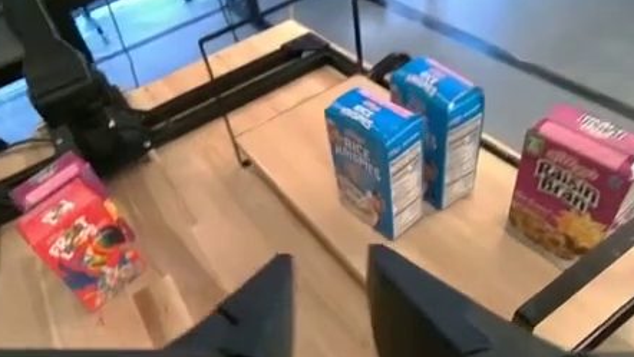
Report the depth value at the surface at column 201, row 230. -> 547 millimetres
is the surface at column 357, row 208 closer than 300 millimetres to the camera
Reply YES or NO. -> NO
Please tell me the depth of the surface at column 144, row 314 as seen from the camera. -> 472 millimetres
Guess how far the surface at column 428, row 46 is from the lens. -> 2511 millimetres
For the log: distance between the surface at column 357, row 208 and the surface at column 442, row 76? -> 145 millimetres
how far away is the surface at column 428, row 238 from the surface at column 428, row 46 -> 2256 millimetres
